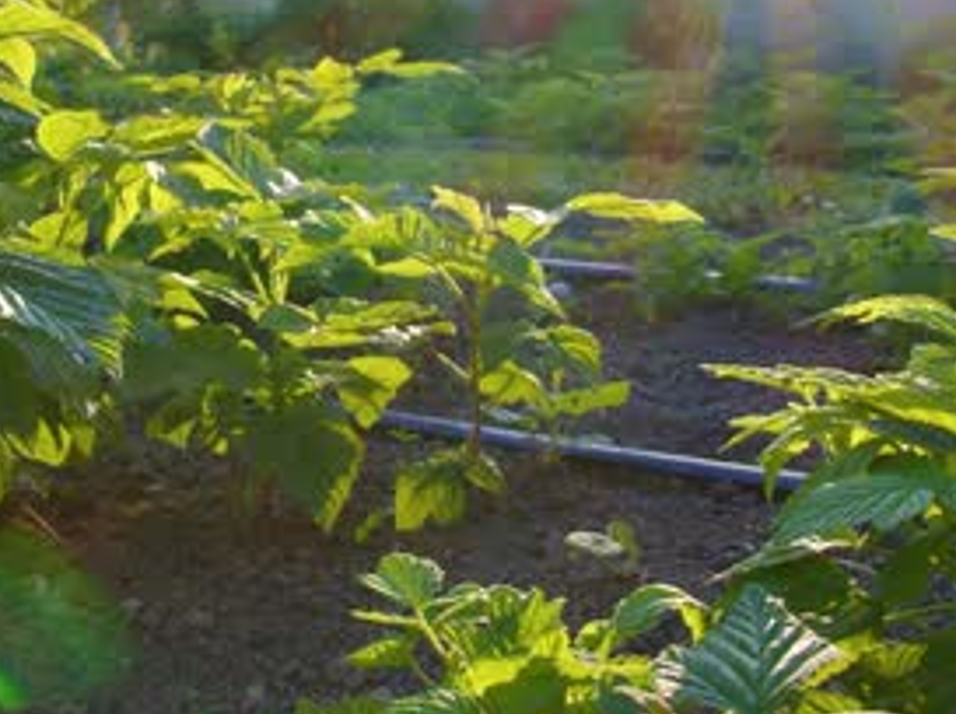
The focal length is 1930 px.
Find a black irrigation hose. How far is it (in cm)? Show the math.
Position in the image: (593, 449)
Opposite edges: (379, 418), (800, 484)
Size in the image = √((800 - 379)² + (484 - 418)²) = 426 px
Actual size ≈ 42.0 cm
Distance from the camera = focal length · actual size / size in the image = 1930 · 42.0 / 426 = 190.3 cm
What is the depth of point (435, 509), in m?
1.71
